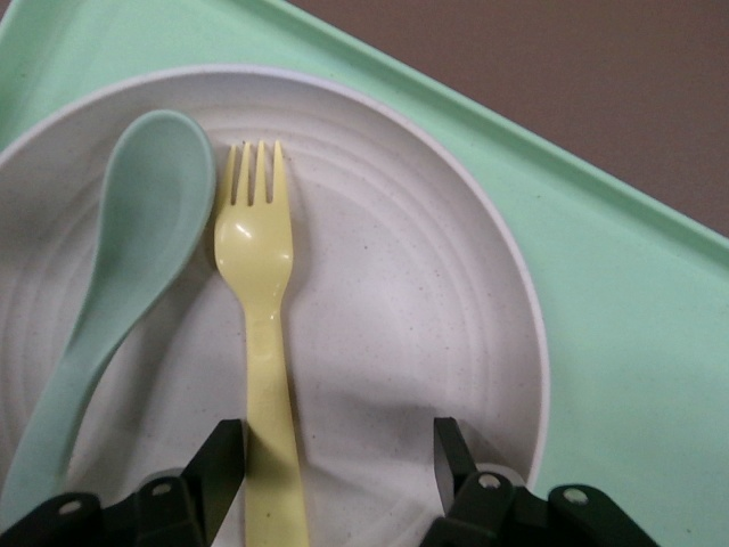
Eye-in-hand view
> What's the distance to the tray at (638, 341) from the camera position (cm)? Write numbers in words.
Sixteen centimetres.
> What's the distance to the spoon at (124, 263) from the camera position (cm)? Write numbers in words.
Fourteen centimetres.
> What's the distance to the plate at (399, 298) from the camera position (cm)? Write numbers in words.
Fifteen centimetres.
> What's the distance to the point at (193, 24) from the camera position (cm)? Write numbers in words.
Sixteen centimetres.
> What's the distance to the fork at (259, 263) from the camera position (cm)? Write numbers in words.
Fourteen centimetres.
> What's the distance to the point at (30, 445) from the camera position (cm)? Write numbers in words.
Thirteen centimetres.
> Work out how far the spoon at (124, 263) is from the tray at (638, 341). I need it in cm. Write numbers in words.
Eighteen centimetres.
